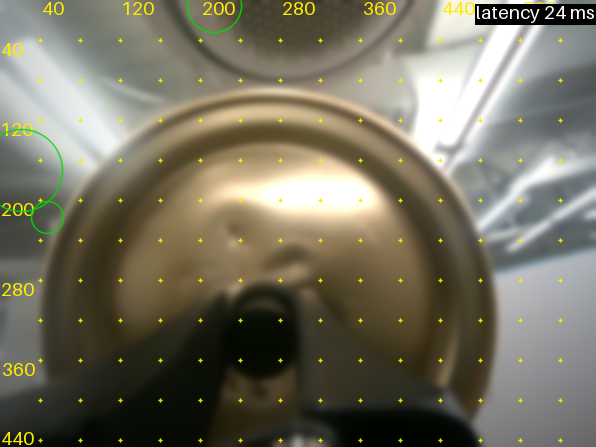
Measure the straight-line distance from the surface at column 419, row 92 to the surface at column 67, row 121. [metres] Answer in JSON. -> {"estimate_m": 1.79}
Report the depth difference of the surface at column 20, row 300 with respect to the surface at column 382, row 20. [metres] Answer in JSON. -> {"estimate_m": 3.12}
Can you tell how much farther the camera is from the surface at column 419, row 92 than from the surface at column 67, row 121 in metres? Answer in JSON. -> {"estimate_m": 0.69}
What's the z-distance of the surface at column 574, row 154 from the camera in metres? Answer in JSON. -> {"estimate_m": 2.90}
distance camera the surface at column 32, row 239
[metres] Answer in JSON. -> {"estimate_m": 3.36}
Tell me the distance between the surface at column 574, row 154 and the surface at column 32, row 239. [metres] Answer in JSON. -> {"estimate_m": 4.81}
